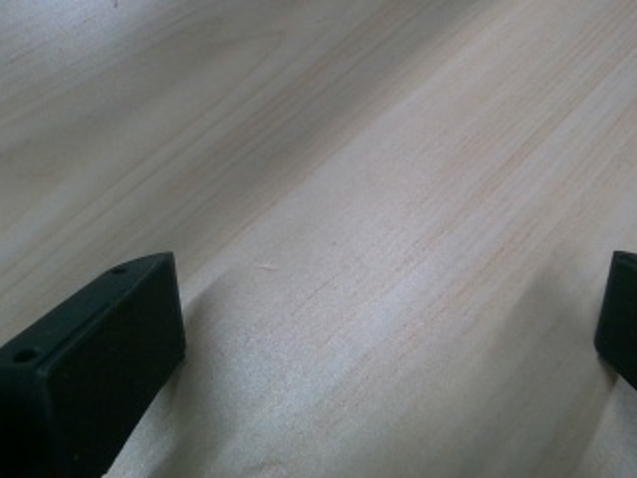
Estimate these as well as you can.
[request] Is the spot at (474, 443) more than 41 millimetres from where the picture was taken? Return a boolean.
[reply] True
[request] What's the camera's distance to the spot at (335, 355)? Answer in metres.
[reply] 0.091 metres.
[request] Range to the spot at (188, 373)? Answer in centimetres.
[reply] 8.5 centimetres.
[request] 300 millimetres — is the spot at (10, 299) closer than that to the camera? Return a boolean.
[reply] True
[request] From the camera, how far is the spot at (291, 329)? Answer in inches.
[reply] 3.7 inches.
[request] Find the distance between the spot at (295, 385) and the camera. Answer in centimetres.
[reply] 8.9 centimetres.
